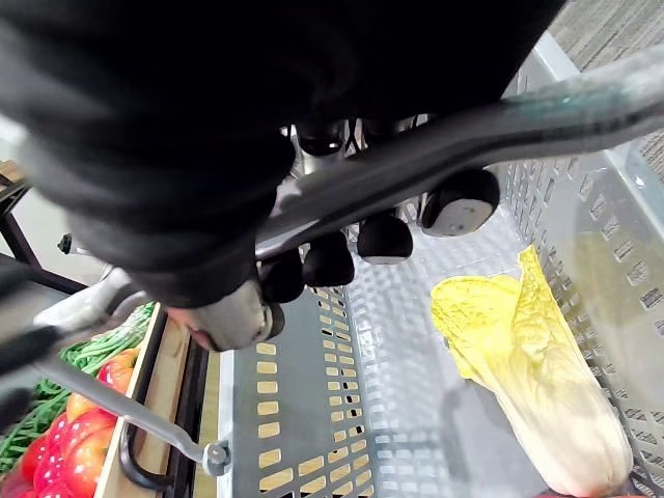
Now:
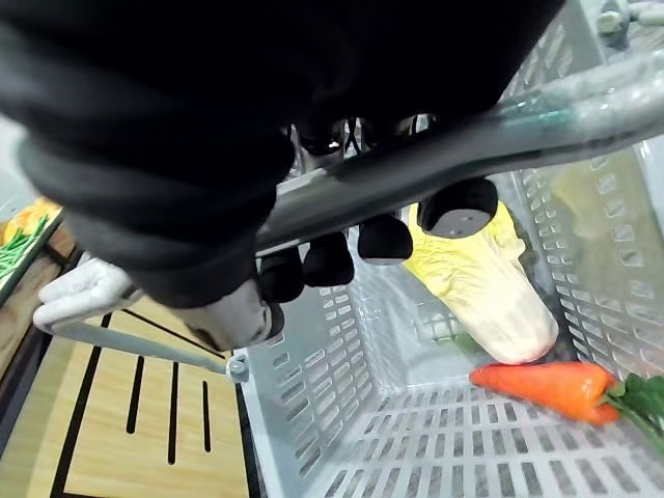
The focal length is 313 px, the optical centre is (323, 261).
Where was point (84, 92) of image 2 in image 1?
on the gripper
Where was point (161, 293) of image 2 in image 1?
on the gripper
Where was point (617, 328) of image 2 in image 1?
out of view
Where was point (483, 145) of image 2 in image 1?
moved
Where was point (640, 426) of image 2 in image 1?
out of view
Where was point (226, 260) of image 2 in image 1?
on the gripper
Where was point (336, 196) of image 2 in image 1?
moved
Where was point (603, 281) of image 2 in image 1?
out of view
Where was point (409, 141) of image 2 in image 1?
on the gripper
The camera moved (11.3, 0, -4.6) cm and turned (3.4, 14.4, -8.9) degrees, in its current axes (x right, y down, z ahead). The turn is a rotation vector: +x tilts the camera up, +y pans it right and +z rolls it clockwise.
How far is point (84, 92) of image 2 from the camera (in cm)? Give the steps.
In image 1: it moves with the camera, so can't triangulate
Depth ≈ 3.8 cm
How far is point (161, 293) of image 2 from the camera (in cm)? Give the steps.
In image 1: it moves with the camera, so can't triangulate
Depth ≈ 6.6 cm
